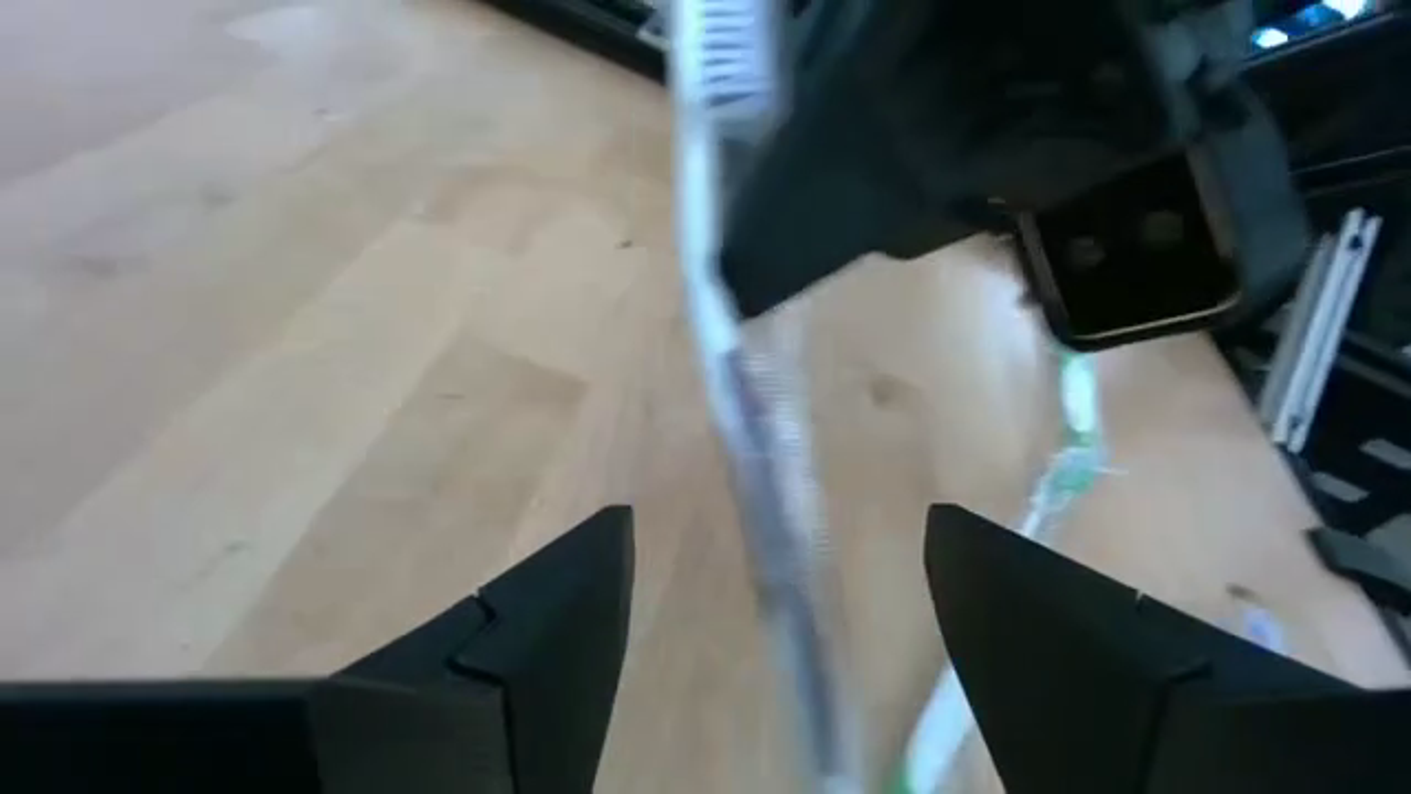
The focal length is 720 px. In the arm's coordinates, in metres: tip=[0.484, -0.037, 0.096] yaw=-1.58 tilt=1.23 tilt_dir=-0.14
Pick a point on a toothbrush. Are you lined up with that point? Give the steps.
Toothbrush: at (739, 376)
Where the gripper would land if lowered straight down: (776, 530)
Error right in the image ≈ -0.012 m
Error up in the image ≈ 0.016 m
Image right, in the arm's axes = (cos(yaw), sin(yaw)) = (cos(-1.58), sin(-1.58)) = (-0.009, -1.000)
Image up, in the arm's axes = (-sin(yaw), cos(yaw)) = (1.000, -0.009)
Move = error right · image right + error up · image up = -0.012 · (-0.009, -1.000) + 0.016 · (1.000, -0.009) = (0.016, 0.012) m
Goal = tip + move = (0.484, -0.037) + (0.016, 0.012) = (0.500, -0.025) m
Distance to move = √(0.016² + 0.012²) = 0.02000 m
Lined up (within 0.02 m)? 0.02000 ≥ 0.02, so no
